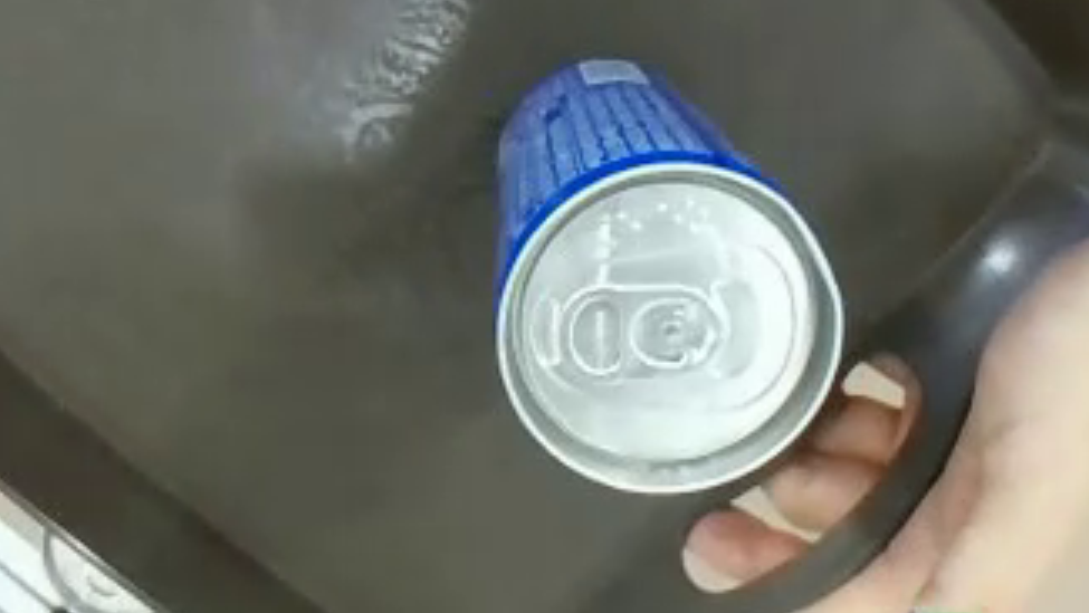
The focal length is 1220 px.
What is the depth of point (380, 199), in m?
0.31
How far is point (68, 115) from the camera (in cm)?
28.9
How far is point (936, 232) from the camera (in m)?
0.33
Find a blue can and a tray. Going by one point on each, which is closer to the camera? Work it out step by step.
Blue can: pixel (658, 316), depth ≈ 17.9 cm
Tray: pixel (85, 11), depth ≈ 27.9 cm
Compare the depths: 17.9 < 27.9
Answer: blue can
